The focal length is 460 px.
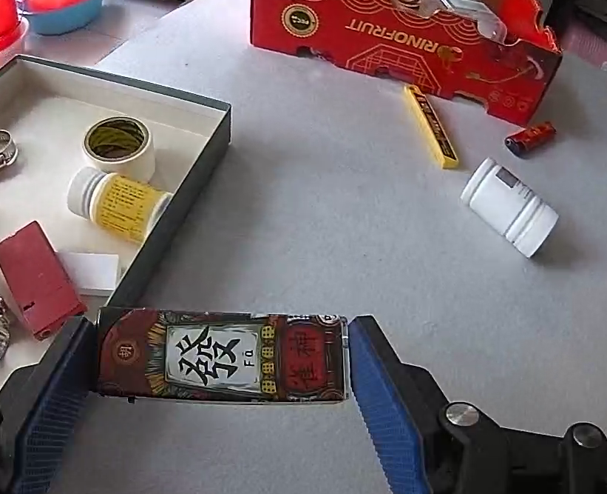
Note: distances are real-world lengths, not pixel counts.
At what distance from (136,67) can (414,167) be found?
257 mm

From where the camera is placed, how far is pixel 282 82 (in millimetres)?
381

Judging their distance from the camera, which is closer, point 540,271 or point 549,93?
point 540,271

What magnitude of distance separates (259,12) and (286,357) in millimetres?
356

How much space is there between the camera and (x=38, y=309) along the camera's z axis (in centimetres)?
20.7

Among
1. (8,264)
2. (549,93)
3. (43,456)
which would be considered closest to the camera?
(43,456)

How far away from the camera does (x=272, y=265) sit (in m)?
0.275

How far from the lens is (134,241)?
24.7 centimetres

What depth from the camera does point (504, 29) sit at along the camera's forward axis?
14.71 inches

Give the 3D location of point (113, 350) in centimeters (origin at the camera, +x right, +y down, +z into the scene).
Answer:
(-4.7, 2.7, 10.6)

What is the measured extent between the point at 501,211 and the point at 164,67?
0.305m

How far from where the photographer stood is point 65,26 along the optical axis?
4.092 ft

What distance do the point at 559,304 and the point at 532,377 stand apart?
0.211ft

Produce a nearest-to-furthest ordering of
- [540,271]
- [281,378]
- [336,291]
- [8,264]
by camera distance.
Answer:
[281,378], [8,264], [336,291], [540,271]

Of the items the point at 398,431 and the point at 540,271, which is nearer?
the point at 398,431

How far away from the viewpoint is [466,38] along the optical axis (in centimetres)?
34.4

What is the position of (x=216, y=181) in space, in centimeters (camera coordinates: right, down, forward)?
(-5.9, -4.5, 30.5)

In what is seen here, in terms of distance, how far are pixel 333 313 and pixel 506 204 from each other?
14.7cm

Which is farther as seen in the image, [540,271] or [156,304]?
[540,271]

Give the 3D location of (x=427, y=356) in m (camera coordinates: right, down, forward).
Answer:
(0.074, 0.064, 0.256)

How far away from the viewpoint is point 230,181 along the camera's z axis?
12.09 inches

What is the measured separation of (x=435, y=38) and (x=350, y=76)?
0.289 feet

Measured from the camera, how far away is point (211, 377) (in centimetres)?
10.8
